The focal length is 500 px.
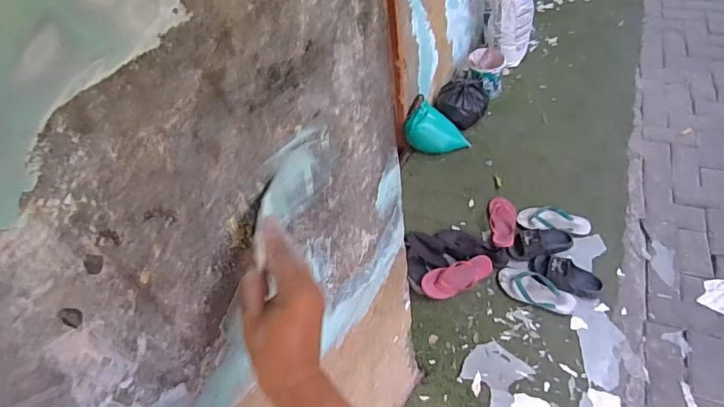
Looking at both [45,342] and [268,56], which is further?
[268,56]

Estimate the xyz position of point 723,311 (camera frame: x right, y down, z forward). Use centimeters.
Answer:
(118.3, 35.2, 157.5)

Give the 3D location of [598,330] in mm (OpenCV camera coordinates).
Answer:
(743, 396, 1532)

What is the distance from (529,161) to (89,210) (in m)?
1.85

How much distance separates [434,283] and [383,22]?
1.12 m

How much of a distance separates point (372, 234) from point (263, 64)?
1.359ft

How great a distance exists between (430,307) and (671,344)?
0.75 m

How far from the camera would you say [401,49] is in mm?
1848

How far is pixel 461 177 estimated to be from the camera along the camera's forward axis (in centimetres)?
197.1

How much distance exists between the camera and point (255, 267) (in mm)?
467

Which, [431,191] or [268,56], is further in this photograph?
[431,191]

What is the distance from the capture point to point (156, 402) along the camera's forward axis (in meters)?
0.49

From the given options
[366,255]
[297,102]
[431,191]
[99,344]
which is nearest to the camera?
[99,344]

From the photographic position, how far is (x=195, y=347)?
51.3cm

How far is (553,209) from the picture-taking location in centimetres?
181.0

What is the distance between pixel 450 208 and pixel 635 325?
28.57 inches

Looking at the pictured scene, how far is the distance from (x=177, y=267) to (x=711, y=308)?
1.76 meters

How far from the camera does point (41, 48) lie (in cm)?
29.2

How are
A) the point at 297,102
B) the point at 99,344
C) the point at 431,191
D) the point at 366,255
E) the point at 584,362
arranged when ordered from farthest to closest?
the point at 431,191, the point at 584,362, the point at 366,255, the point at 297,102, the point at 99,344

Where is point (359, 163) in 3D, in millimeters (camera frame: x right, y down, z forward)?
(-2, -55, 686)

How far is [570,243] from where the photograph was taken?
169.8cm

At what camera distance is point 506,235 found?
5.719 ft
